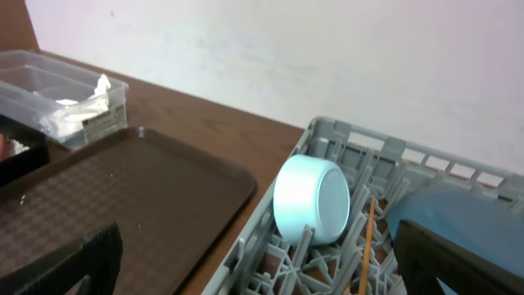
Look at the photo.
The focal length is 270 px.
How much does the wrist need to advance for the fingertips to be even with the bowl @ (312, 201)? Roughly 17.0 cm
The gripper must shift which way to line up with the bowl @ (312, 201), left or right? Right
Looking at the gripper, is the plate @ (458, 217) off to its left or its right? Right
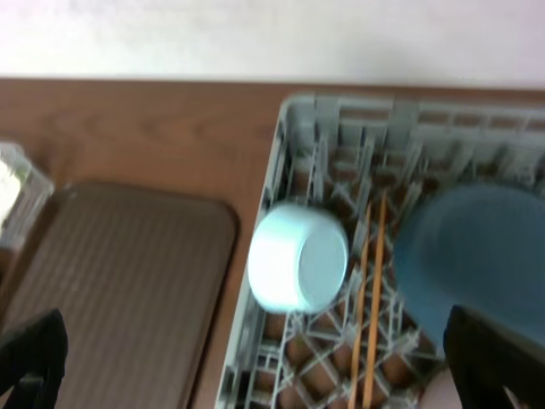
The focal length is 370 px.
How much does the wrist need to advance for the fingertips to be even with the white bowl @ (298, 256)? Roughly 22.4 cm
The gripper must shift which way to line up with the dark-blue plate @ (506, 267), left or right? Right
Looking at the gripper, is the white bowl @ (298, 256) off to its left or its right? Right
